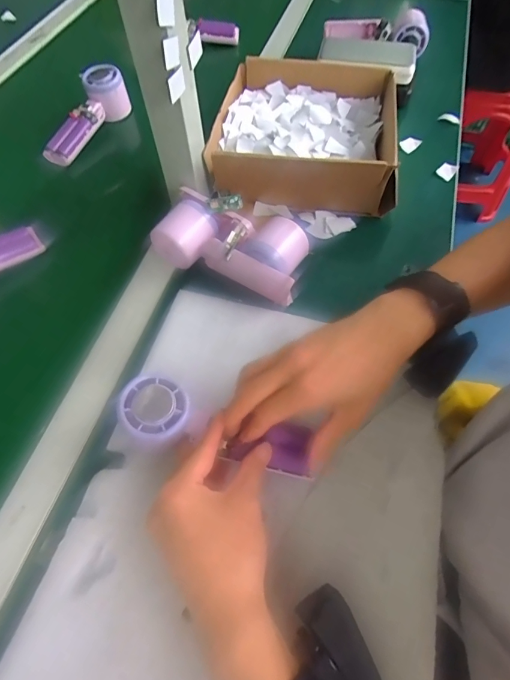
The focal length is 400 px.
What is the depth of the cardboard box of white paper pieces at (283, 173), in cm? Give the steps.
Opposite edges: (203, 149), (398, 149)
True size ≈ 25.1 cm
Size in pixels = 398 − 203 = 195 px
Depth = focal length × true size ÷ size in pixels = 400 × 25.1 ÷ 195 = 51.5 cm
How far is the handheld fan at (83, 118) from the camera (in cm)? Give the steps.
Opposite edges: (115, 65), (64, 167)
True size ≈ 16.3 cm
Size in pixels = √((115 − 64)² + (167 − 65)²) = 114 px
Depth = focal length × true size ÷ size in pixels = 400 × 16.3 ÷ 114 = 57.2 cm
